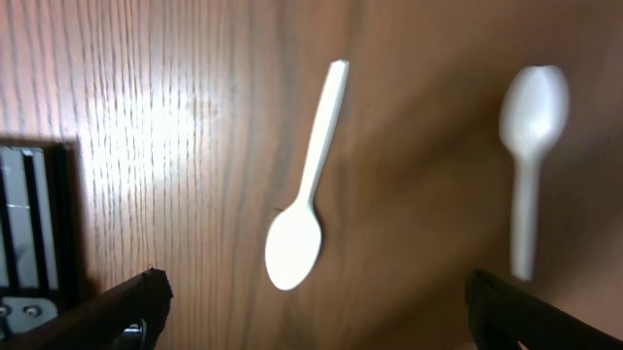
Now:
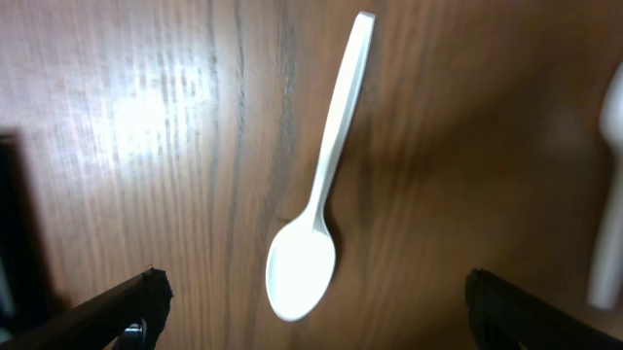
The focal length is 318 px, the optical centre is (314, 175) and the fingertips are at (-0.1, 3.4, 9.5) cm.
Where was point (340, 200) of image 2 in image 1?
[323, 195]
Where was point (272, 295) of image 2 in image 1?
[270, 271]
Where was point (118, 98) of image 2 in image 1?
[159, 116]
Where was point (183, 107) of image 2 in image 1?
[207, 123]
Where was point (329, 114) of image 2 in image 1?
[314, 129]
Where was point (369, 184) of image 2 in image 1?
[345, 182]
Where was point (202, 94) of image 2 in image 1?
[223, 114]
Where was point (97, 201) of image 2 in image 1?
[133, 196]
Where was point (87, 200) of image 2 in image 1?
[124, 195]
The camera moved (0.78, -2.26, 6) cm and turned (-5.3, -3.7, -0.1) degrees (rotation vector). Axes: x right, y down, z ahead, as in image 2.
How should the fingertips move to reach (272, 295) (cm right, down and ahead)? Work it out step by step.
In image 1: (270, 271)
Lens distortion: small
With the camera's turn undone = (270, 271) rotated by (5.3, 3.7, 0.1) degrees = (291, 239)
Shift in y = 239 - 295 = -56 px
Pixels from centre = 239 - 175 = 64 px
Depth = (focal length * move down - pixels from centre * move ahead) / shift = (318 * (-2.26) - 64 * 6) / (-56) = (-718.68 - 384) / (-56) = -1102.68 / (-56) = 19.7 cm
Right of the camera = (x - centre x) * depth / focal length = (272 - 314) * 19.7 / 318 = -2.6 cm
Down from the camera = (y - centre y) * depth / focal length = (295 - 175) * 19.7 / 318 = 7.4 cm
Offset = (right, down, depth) - fingertips = (-2.6, 7.4, 19.7) - (-0.1, 3.4, 9.5) = (-2.5, 4.0, 10.2) cm
Would closing now pinch that exact spot? no
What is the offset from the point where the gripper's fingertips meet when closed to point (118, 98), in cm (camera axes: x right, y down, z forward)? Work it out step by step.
In image 1: (159, 116)
Lens distortion: small
With the camera's turn undone = (159, 116) rotated by (5.3, 3.7, 0.1) degrees = (181, 87)
Shift in x = 181 - 118 = 63 px
Pixels from centre = 181 - 314 = -133 px
Depth = (focal length * move right - pixels from centre * move ahead) / shift = (318 * 0.78 - (-133) * 6) / 63 = (248.04 - (-798)) / 63 = 1046.04 / 63 = 16.6 cm
Right of the camera ~ -10.4 cm
Down from the camera ~ -4.1 cm
Offset = (right, down, depth) - fingertips = (-10.4, -4.1, 16.6) - (-0.1, 3.4, 9.5) = (-10.3, -7.5, 7.1) cm
Would closing now pinch that exact spot? no
